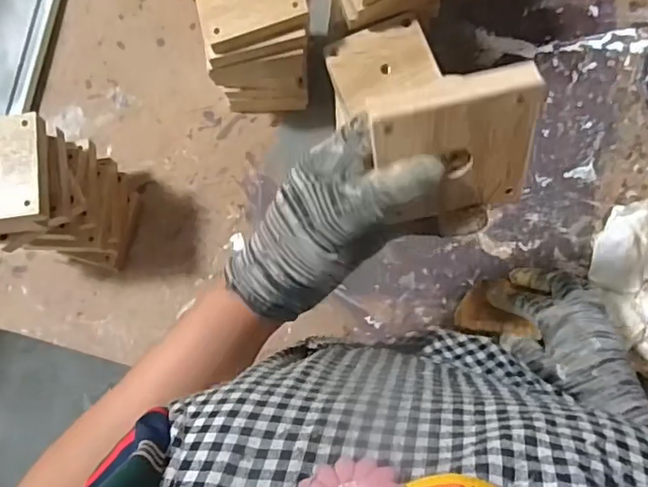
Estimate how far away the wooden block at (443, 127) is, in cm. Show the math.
Endpoints: (368, 125), (546, 93)
Physical size ≈ 9.6 cm
Apparent size = √((546 − 368)² + (125 − 93)²) = 181 px
Focal length ≈ 570 px
Depth = focal length × physical size ÷ apparent size = 570 × 9.6 ÷ 181 = 30.2 cm
